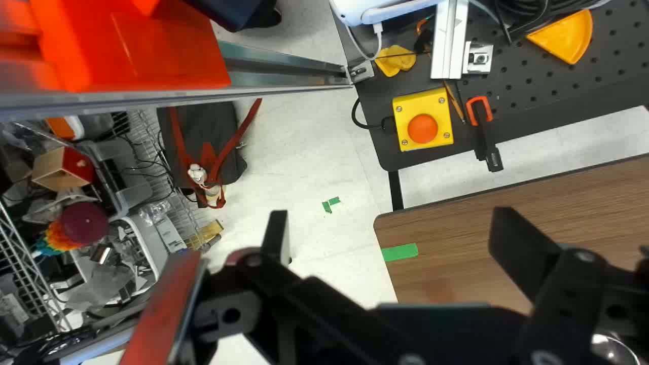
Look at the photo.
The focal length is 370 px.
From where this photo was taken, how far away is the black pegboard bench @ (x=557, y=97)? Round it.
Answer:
Along the camera's viewing axis, the black pegboard bench @ (x=557, y=97) is 0.51 metres out.
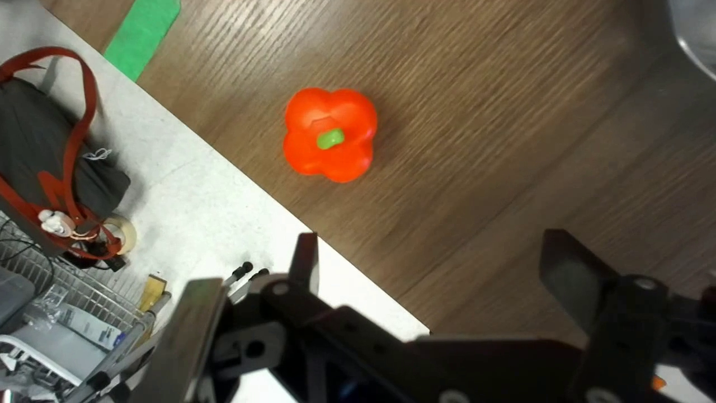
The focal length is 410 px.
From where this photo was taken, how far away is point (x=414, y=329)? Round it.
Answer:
Along the camera's viewing axis, point (x=414, y=329) is 1.16 metres out.
